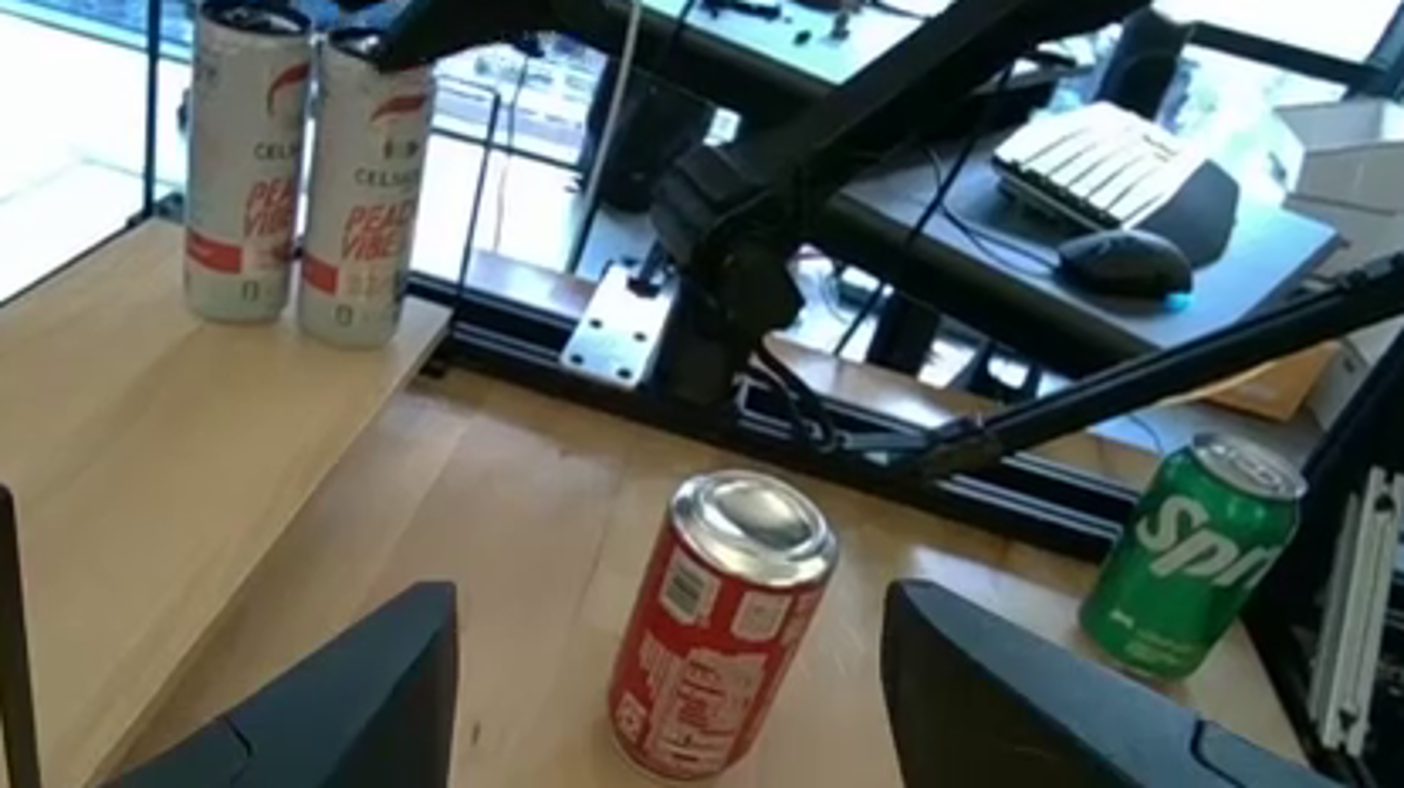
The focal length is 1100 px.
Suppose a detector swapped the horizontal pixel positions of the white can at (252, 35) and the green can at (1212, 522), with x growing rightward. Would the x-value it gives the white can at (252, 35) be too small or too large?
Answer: Too large
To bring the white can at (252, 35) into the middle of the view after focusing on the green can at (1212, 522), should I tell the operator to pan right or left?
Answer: Left
